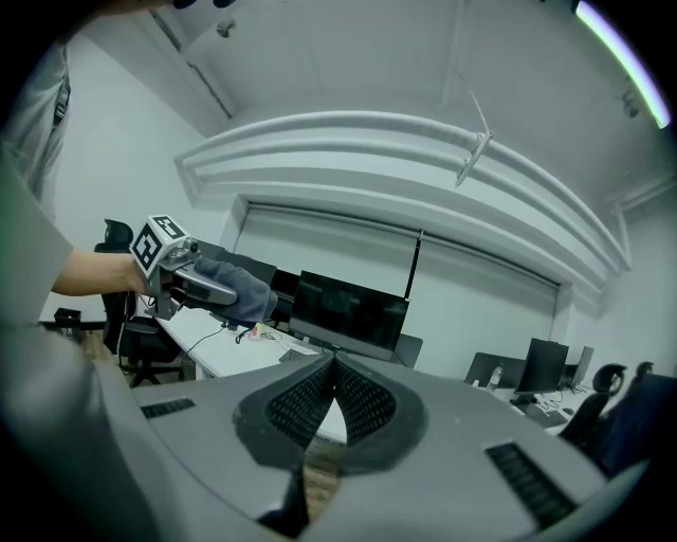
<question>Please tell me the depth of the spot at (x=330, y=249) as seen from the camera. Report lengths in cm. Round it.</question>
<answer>roughly 134 centimeters</answer>
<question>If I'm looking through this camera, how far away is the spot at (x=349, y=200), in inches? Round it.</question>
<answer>roughly 45 inches</answer>
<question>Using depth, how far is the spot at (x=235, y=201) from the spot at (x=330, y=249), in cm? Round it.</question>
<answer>roughly 112 centimeters</answer>
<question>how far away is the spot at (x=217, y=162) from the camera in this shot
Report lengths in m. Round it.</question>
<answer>roughly 1.16 meters</answer>
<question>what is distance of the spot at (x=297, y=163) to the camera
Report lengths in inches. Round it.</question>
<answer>roughly 44 inches</answer>
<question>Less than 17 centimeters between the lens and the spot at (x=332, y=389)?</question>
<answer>yes</answer>
